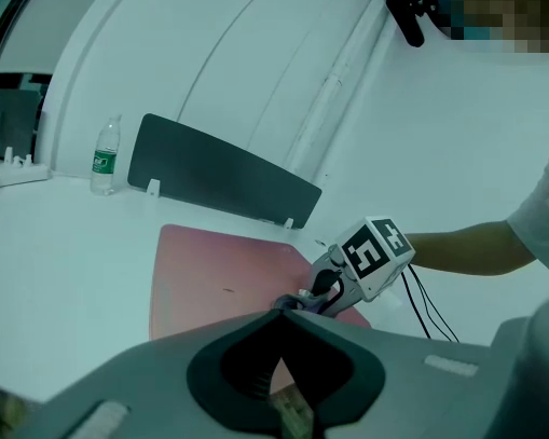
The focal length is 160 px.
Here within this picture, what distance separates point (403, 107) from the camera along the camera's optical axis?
66.1 cm

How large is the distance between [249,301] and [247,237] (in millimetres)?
273

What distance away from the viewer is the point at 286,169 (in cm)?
76.4

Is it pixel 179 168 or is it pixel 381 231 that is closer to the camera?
pixel 381 231

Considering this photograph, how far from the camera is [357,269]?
7.26 inches

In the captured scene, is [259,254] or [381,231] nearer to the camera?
[381,231]

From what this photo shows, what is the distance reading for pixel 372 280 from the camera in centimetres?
16.5

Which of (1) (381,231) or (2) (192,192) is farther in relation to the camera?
(2) (192,192)

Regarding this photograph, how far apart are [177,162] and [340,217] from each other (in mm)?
813

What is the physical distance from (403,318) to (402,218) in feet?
1.47

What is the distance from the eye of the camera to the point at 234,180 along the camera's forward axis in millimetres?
613

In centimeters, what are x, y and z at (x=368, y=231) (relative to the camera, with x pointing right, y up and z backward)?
(10.9, -1.2, -17.3)

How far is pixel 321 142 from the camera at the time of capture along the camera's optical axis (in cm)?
85.8

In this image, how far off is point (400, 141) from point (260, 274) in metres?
0.92

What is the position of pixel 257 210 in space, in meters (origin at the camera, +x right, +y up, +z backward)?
(-0.076, 0.039, -0.719)

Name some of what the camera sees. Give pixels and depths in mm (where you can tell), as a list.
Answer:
- dark divider panel (221,172): 577 mm
- water bottle (105,155)

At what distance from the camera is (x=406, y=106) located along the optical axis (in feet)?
2.15

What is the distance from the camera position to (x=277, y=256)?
1.605ft
